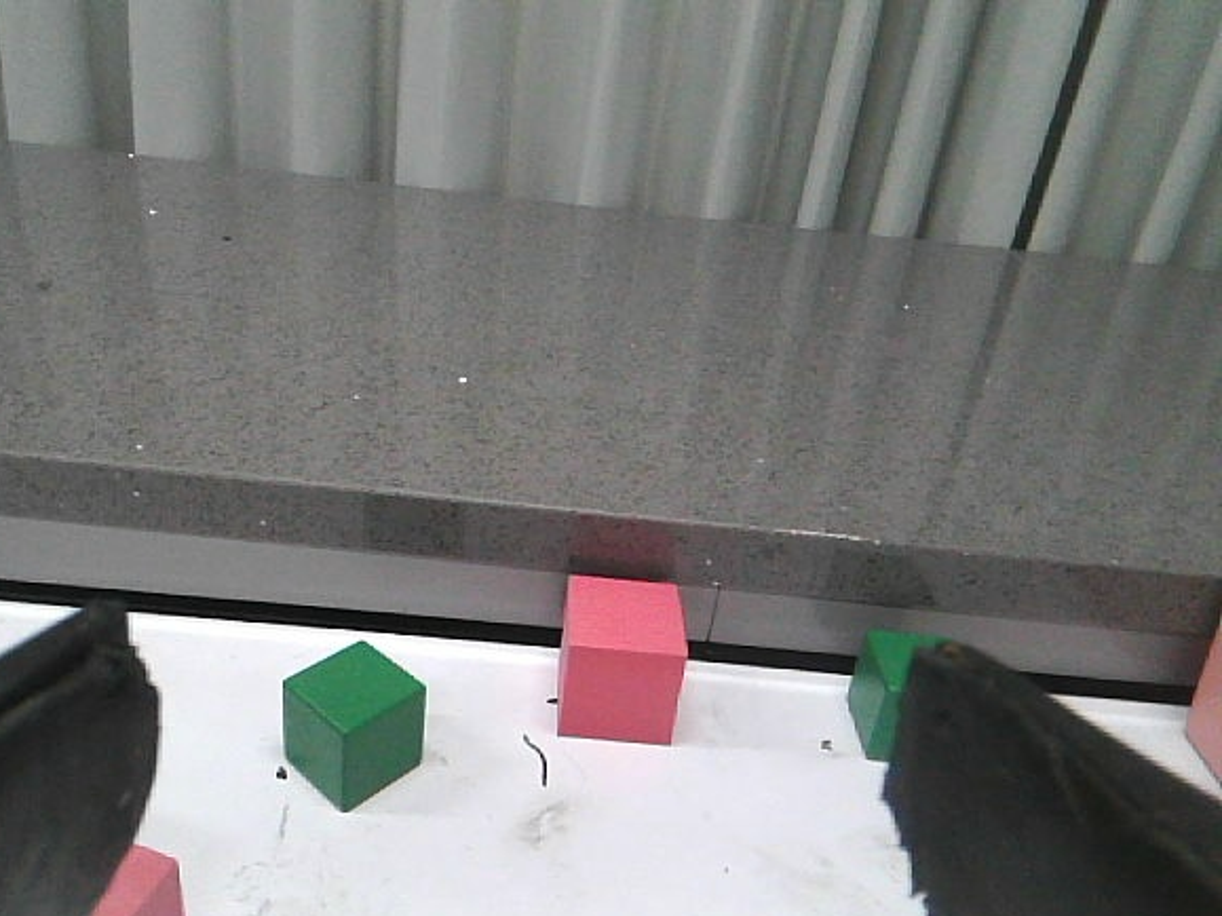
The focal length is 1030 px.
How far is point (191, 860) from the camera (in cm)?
44.8
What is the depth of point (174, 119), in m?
1.083
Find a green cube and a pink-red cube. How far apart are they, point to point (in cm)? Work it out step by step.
Green cube: pixel (357, 705), depth ~ 46.9 cm
Pink-red cube: pixel (623, 638), depth ~ 51.2 cm
Difference across the image ~ 12.6 cm
Depth difference = 51.2 - 46.9 = 4.3 cm
Straight-line distance = sqrt(difference across the image**2 + depth difference**2) = sqrt(12.6**2 + 4.3**2) = 13.3 cm
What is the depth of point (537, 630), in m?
0.602
